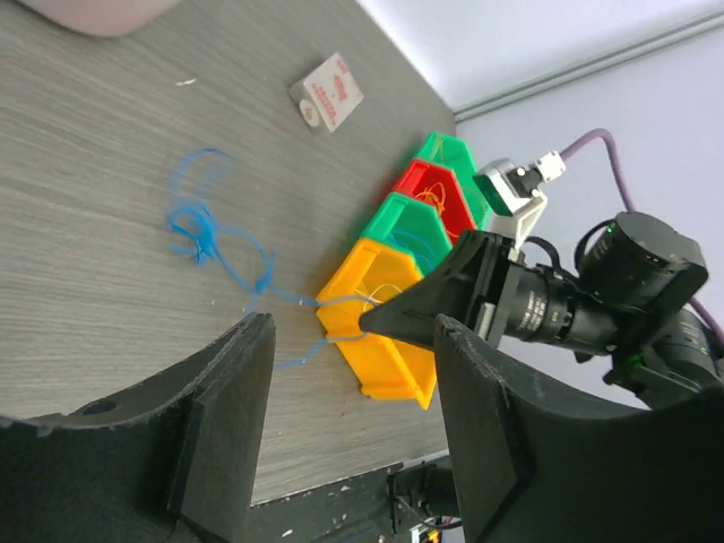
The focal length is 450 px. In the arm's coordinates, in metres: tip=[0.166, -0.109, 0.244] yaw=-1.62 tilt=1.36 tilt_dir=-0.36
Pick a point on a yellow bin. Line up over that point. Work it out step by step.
Yellow bin: pixel (393, 370)
Going straight down, the gripper lands at: (49, 371)
Error right in the picture ≈ 0.310 m
Error up in the picture ≈ 0.024 m
Picture right, in the arm's axes = (cos(yaw), sin(yaw)) = (cos(-1.62), sin(-1.62)) = (-0.049, -0.999)
Picture up, in the arm's axes = (-sin(yaw), cos(yaw)) = (0.999, -0.049)
Move = error right · picture right + error up · picture up = 0.310 · (-0.049, -0.999) + 0.024 · (0.999, -0.049) = (0.009, -0.311) m
Target = tip + move = (0.166, -0.109) + (0.009, -0.311) = (0.175, -0.420) m
Distance to move = √(0.009² + (-0.311)²) = 0.311 m
Lined up already (within 0.02 m)? 0.311 ≥ 0.02, so no
